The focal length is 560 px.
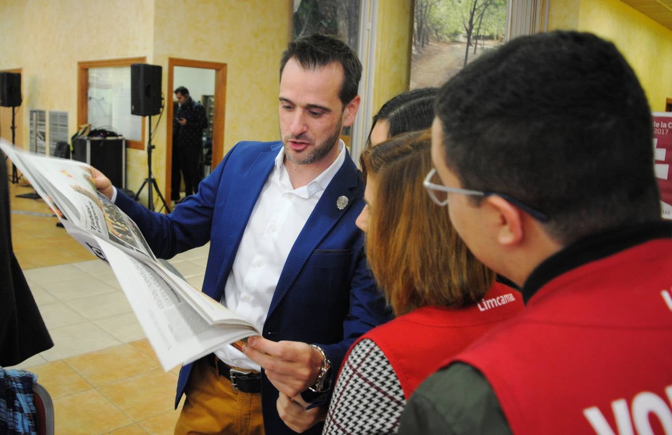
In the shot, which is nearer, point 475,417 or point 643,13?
point 475,417

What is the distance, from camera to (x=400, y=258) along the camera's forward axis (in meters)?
0.93

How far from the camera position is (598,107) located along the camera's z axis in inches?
23.0

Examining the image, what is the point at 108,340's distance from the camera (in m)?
3.83

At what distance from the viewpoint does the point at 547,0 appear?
23.0 feet

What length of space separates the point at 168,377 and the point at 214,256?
210 centimetres

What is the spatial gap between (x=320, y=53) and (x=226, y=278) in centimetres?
70

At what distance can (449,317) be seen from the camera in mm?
874

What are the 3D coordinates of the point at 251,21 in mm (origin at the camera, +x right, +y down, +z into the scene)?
(-1291, -2991, 8492)

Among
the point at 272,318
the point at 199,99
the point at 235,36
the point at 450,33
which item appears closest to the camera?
the point at 272,318

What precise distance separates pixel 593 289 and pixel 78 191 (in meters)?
1.01

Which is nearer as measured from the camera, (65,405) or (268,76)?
(65,405)

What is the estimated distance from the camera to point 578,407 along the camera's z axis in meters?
0.53

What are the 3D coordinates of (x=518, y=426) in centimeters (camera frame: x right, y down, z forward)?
(17, 20, 52)

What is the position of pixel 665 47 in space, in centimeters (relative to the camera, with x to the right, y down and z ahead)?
(620, -320, 1049)

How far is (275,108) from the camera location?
29.3ft

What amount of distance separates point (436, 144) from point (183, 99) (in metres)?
8.50

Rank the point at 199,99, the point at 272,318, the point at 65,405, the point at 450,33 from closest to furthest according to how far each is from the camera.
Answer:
the point at 272,318 < the point at 65,405 < the point at 450,33 < the point at 199,99

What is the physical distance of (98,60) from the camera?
28.6ft

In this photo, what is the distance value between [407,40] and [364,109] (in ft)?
3.57

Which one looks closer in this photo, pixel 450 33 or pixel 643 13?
pixel 450 33

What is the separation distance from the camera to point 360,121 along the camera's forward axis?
7.20 metres

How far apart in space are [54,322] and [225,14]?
5611 mm
